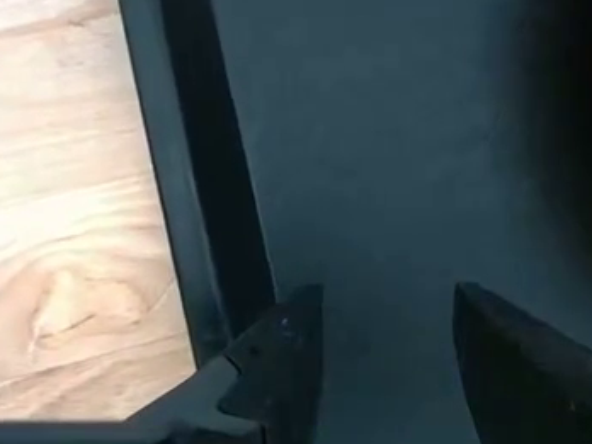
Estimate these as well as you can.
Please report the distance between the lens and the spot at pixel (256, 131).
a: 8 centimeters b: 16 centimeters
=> b
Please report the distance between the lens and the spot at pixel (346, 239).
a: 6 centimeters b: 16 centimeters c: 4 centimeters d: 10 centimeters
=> b
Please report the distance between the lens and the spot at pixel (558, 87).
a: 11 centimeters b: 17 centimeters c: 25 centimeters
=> b
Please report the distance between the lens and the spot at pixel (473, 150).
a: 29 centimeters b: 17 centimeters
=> b
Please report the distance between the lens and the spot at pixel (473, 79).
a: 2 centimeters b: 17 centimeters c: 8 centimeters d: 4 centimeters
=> b
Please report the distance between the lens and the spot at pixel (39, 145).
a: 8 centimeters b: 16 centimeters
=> b
